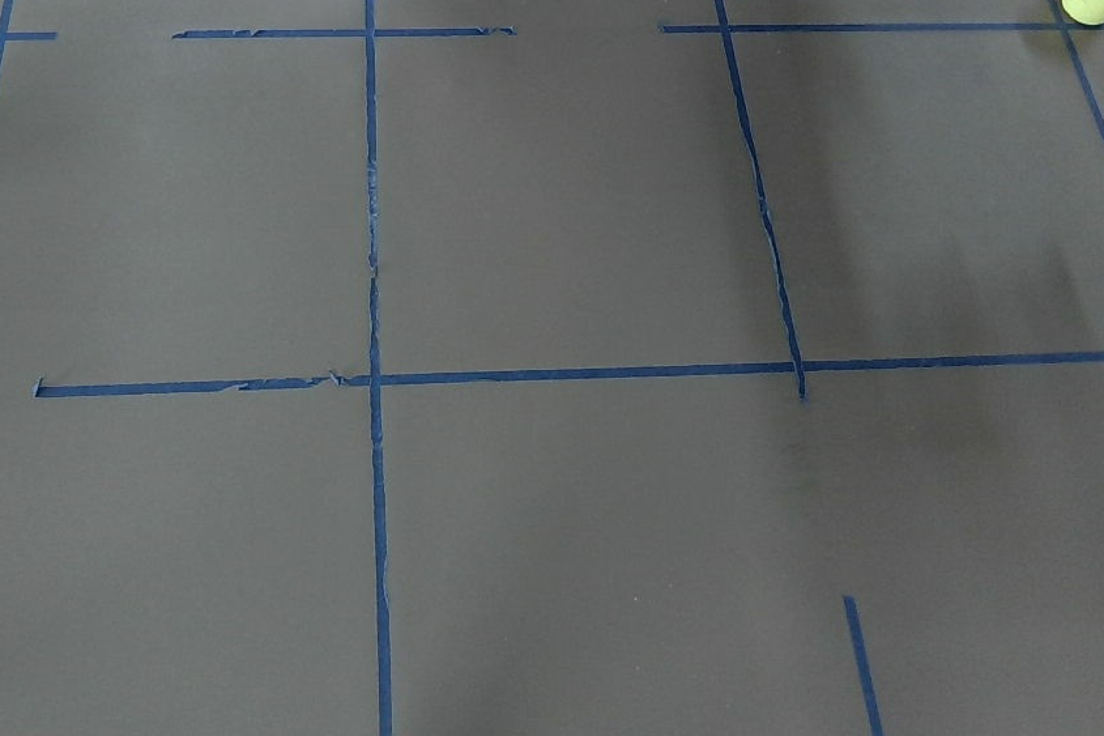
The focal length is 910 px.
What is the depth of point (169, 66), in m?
0.96
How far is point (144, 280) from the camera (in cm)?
86.5
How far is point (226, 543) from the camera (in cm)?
77.1
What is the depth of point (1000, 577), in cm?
78.4
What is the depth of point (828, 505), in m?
0.81
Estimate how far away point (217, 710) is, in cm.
72.1
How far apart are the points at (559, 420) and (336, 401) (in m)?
0.20
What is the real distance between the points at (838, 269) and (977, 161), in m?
0.22
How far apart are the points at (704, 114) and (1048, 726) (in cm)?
62.3
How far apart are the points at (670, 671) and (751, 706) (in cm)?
6.8
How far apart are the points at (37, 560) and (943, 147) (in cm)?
97.4
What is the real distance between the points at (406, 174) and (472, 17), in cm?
21.6
